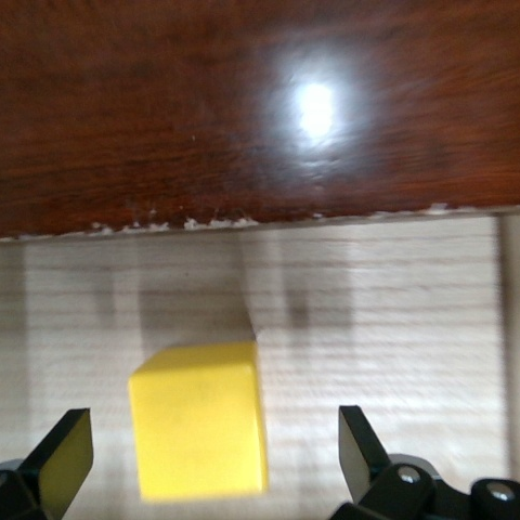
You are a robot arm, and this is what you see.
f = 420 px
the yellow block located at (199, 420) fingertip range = 18 mm
